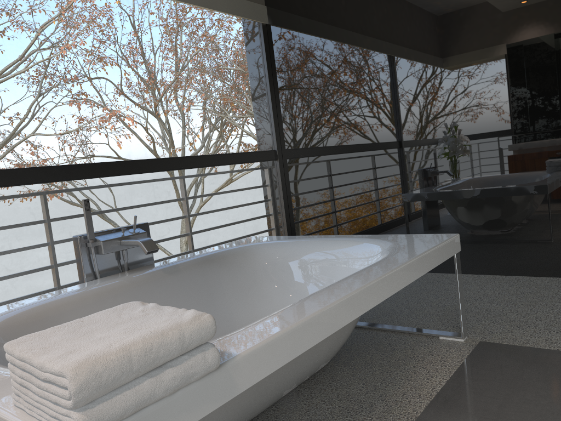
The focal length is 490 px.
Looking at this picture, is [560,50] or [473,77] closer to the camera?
[560,50]

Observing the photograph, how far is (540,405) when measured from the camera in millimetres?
1666

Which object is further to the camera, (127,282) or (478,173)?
(478,173)

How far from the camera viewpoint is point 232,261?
2665mm

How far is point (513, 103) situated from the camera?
3157 millimetres

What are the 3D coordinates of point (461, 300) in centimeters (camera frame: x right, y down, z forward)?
(85, 44, 228)

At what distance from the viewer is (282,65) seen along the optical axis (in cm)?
422

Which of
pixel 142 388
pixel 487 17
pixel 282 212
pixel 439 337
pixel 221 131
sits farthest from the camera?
pixel 221 131

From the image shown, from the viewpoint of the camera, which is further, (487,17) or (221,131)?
(221,131)

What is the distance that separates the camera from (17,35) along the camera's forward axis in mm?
4188

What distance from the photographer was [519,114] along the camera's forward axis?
10.3 feet

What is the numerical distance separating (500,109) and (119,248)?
8.31 ft

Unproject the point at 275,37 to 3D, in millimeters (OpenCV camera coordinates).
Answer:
(-45, -1463, 4231)

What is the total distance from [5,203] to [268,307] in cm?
252

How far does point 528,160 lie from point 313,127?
1.68 metres

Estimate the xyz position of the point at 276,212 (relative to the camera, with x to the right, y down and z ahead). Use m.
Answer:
(-0.07, 0.13, 8.51)

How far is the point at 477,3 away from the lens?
321cm

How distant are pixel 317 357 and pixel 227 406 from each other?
0.53 meters

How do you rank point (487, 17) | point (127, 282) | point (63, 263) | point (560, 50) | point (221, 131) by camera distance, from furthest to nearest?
point (221, 131)
point (63, 263)
point (487, 17)
point (560, 50)
point (127, 282)

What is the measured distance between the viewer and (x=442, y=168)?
138 inches

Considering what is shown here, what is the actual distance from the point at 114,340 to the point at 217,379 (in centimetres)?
25

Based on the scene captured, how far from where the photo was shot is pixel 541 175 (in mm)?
3114

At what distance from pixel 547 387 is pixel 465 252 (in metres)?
1.76
